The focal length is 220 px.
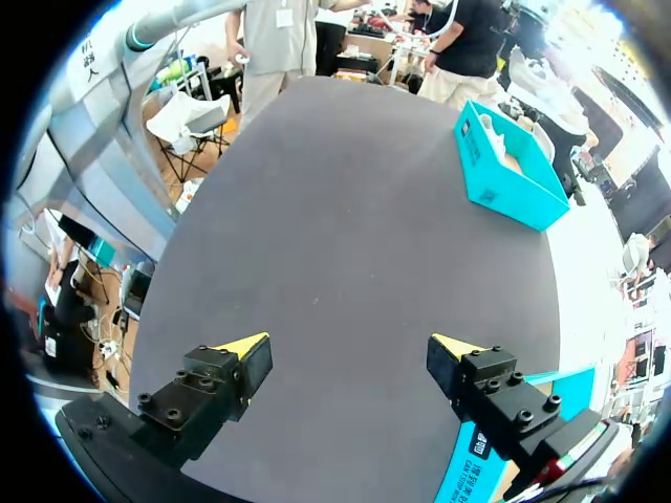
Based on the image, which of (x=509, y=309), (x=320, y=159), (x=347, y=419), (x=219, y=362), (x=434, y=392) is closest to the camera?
(x=219, y=362)

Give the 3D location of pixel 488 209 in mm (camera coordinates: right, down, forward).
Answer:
(354, -126, 480)

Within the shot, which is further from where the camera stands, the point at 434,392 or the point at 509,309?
the point at 509,309

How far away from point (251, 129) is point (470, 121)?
0.646 meters

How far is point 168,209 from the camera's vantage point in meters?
0.584

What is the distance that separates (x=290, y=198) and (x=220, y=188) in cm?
17.7

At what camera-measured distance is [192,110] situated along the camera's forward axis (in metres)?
1.067

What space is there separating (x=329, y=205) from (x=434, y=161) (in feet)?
1.067

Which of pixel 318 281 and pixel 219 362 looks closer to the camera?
pixel 219 362

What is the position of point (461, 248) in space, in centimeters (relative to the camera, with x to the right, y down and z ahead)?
(23.1, -1.8, 41.9)

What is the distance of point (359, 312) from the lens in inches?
13.63

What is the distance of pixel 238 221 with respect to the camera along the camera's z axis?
38.9 centimetres

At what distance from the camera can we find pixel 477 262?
0.410 metres

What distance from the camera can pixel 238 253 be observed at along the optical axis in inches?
14.29

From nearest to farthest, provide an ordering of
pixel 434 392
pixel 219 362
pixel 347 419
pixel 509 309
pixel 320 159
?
pixel 219 362 < pixel 347 419 < pixel 434 392 < pixel 509 309 < pixel 320 159

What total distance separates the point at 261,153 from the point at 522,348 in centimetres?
75.8

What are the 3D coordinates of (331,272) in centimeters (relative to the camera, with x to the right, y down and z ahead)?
(-3.2, 2.6, 36.8)

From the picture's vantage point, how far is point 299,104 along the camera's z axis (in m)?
0.589

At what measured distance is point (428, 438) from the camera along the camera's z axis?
10.33 inches

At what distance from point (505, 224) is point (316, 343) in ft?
1.735

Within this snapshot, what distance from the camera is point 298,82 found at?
0.680 meters

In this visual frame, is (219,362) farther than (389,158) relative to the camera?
No

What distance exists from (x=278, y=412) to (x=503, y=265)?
531 millimetres
